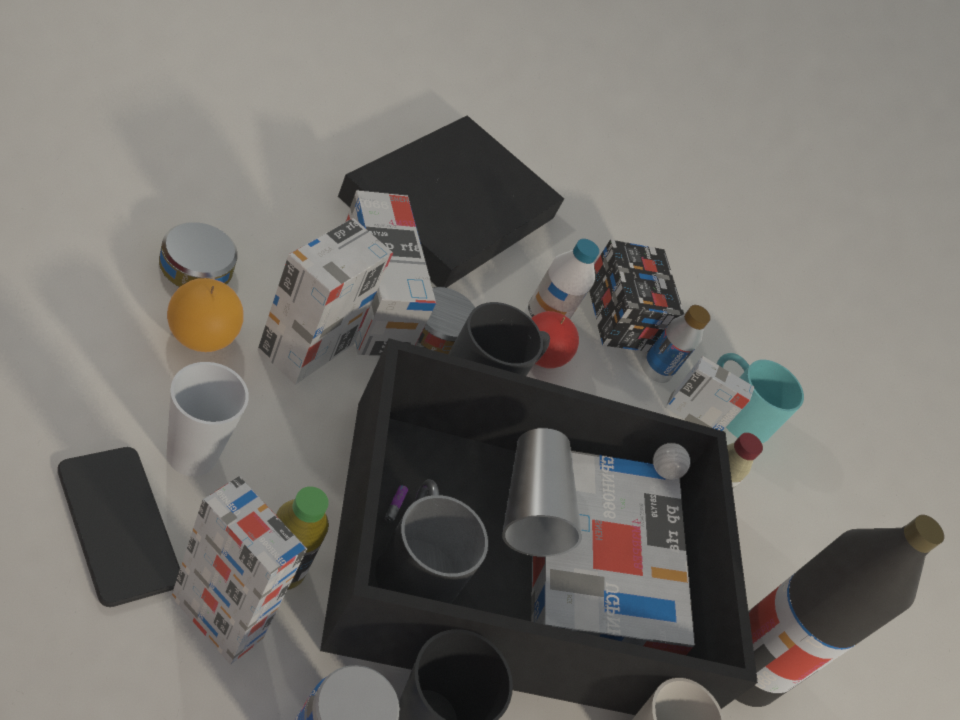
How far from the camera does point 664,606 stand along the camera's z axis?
1.089m

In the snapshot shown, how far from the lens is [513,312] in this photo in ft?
4.068

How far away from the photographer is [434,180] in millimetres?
1434

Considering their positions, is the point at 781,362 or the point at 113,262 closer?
the point at 113,262

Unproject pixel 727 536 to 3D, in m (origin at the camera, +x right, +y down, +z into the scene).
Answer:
(0.260, 0.185, 1.130)

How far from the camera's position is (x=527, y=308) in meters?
1.388

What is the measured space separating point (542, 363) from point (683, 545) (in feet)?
0.977

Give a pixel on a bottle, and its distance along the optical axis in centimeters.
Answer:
[675, 344], 135.8 centimeters

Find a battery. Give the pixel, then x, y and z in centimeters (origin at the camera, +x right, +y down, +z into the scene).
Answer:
(396, 503), at (-8.8, 15.1, 113.3)

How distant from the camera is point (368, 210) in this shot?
126.4 centimetres

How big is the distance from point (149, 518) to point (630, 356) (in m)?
0.666

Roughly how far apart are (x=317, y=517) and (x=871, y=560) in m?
0.504

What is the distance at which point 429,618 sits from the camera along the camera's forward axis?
37.69 inches

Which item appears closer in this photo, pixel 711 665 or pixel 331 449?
pixel 711 665

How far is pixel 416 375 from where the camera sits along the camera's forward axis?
3.783 feet

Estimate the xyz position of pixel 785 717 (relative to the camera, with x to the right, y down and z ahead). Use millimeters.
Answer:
(329, 385, 1158)

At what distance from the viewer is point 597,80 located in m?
1.811

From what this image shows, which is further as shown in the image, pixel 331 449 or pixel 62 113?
pixel 62 113

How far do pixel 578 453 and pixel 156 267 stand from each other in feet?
1.722
